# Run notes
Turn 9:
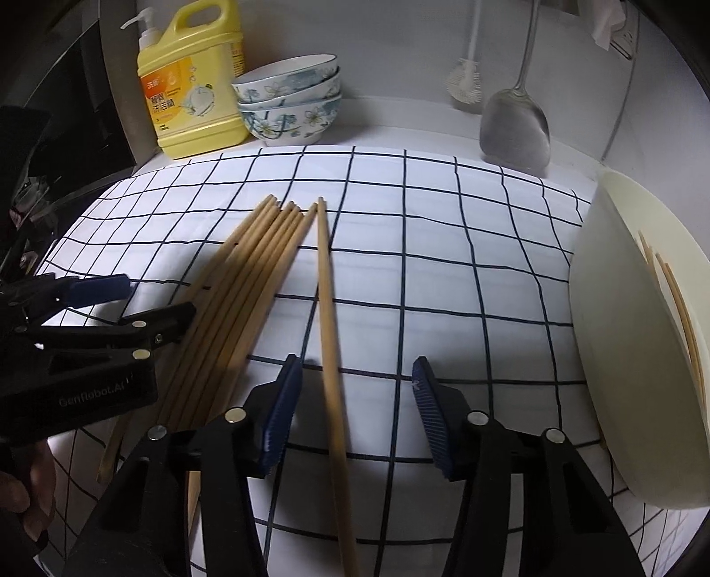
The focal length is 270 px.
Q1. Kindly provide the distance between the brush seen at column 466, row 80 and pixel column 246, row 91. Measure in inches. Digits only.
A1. 10.1

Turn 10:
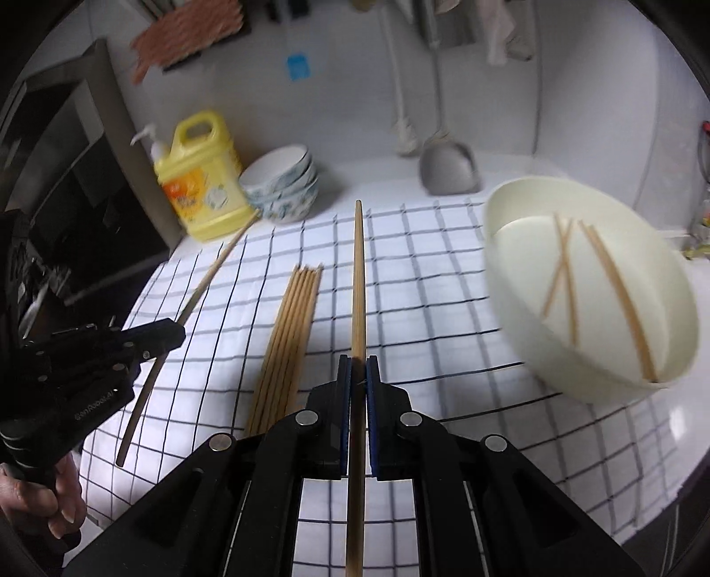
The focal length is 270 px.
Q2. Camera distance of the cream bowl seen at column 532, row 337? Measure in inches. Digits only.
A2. 6.7

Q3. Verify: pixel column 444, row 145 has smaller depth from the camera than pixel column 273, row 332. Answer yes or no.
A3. No.

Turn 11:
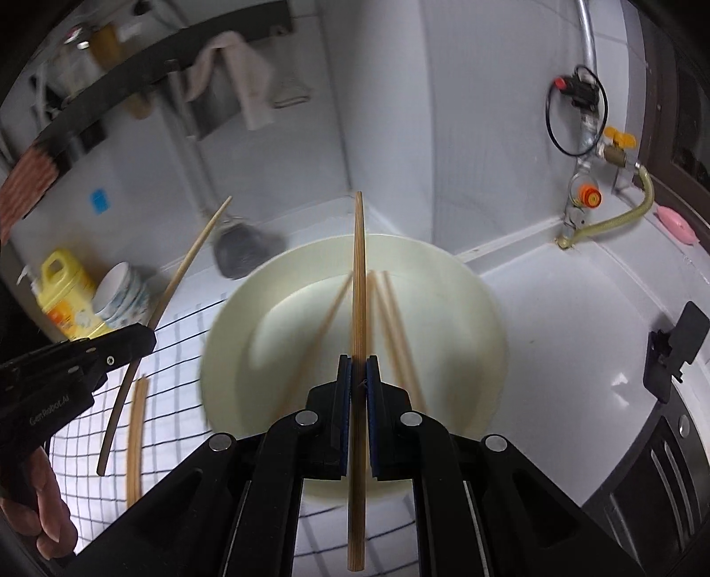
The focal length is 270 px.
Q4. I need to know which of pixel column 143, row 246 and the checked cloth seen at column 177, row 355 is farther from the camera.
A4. pixel column 143, row 246

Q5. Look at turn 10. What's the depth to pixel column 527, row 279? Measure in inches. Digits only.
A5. 9.4

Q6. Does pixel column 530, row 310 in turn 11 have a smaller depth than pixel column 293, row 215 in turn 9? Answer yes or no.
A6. No.

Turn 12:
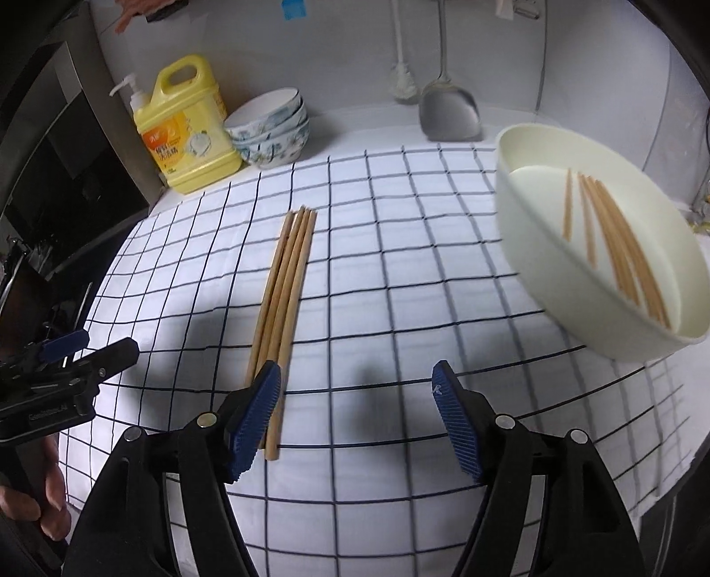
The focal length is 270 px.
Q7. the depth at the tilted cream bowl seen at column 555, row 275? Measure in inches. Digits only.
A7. 5.8

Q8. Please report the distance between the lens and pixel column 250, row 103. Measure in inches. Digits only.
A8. 12.3

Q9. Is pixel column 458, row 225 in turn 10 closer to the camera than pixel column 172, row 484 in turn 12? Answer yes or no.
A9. No.

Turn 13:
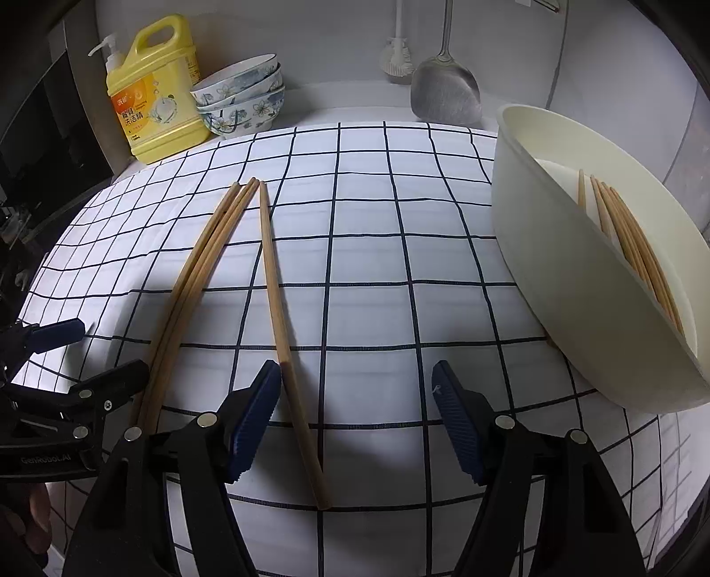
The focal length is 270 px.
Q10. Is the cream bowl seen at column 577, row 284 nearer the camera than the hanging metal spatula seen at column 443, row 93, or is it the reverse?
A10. cream bowl

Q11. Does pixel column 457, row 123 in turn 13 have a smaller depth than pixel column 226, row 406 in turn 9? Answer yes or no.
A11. No.

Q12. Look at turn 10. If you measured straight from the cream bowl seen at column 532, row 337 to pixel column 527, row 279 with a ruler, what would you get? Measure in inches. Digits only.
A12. 3.8

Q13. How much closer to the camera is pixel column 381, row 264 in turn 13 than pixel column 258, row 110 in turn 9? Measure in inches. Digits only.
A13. 1.8

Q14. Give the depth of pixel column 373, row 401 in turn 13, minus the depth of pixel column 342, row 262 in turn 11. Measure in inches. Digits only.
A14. -9.1

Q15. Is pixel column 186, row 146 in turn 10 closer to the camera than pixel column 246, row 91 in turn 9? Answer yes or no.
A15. No.

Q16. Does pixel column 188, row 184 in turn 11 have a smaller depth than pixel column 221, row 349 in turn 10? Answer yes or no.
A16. No.

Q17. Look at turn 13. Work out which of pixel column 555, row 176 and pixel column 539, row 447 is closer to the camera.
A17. pixel column 539, row 447

